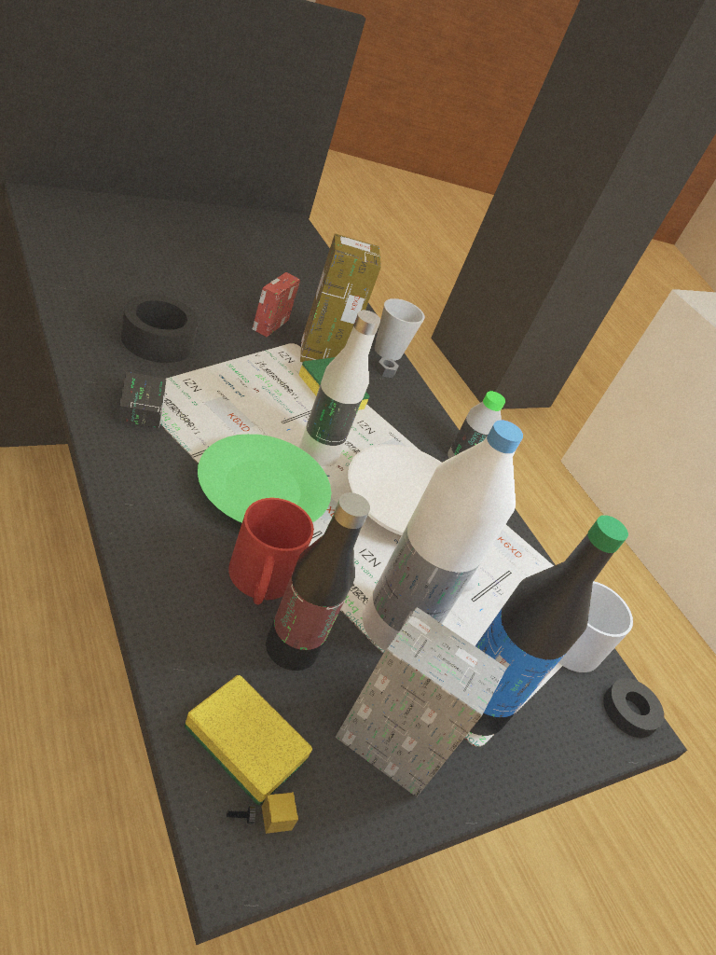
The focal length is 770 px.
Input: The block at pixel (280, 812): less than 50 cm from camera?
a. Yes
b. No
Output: b
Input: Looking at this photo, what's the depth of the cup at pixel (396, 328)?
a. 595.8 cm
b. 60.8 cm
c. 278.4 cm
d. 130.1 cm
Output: d
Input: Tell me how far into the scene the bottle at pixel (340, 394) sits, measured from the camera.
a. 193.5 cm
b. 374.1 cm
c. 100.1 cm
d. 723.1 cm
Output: c
